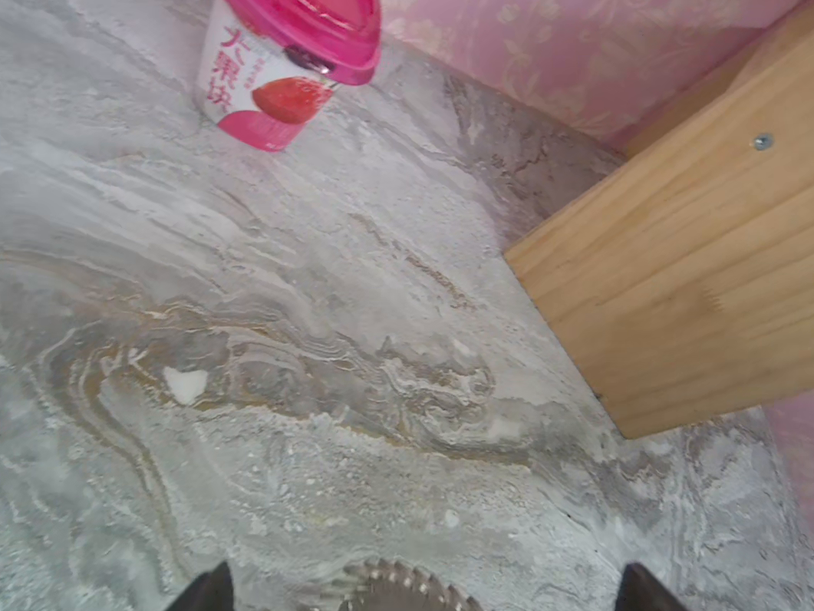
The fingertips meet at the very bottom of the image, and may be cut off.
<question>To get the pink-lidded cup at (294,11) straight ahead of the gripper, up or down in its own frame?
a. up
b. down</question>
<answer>a</answer>
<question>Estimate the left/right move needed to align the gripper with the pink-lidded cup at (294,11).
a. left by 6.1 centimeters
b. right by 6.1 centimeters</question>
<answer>a</answer>
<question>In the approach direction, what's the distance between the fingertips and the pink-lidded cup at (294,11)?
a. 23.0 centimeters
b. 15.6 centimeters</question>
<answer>a</answer>
